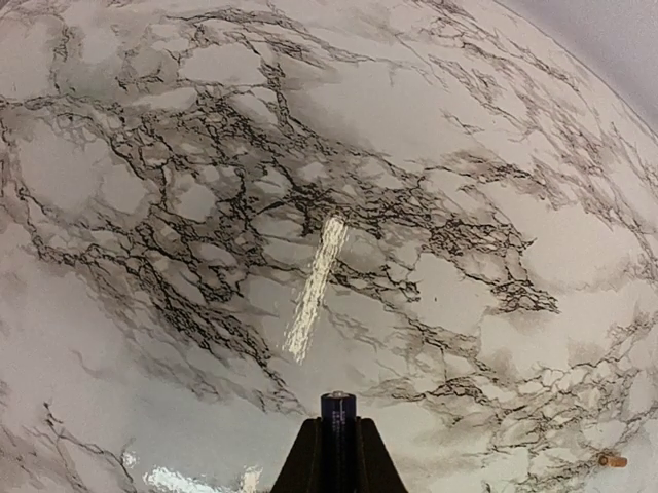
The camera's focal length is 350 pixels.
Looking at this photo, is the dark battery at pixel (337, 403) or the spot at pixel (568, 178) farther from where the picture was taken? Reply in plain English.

The spot at pixel (568, 178) is further.

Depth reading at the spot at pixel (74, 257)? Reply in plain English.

Its depth is about 6.1 in.

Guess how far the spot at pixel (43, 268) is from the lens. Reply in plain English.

About 5.8 in from the camera.

